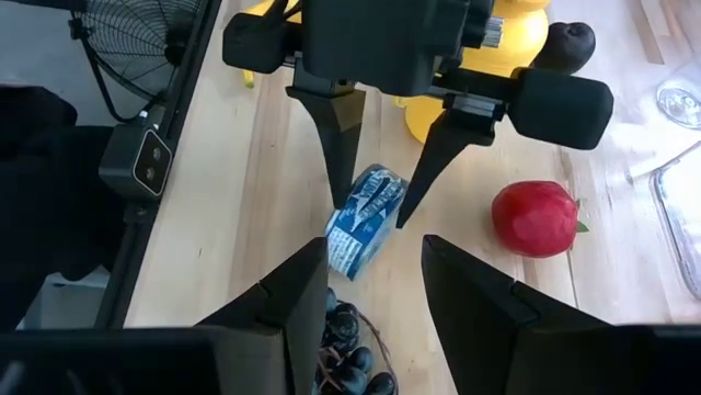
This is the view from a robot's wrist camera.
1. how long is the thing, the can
Approx. 7.8 centimeters
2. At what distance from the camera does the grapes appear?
Approx. 24.9 centimeters
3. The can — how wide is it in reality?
Approx. 3.6 centimeters
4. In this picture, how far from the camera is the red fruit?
Approx. 27.0 centimeters
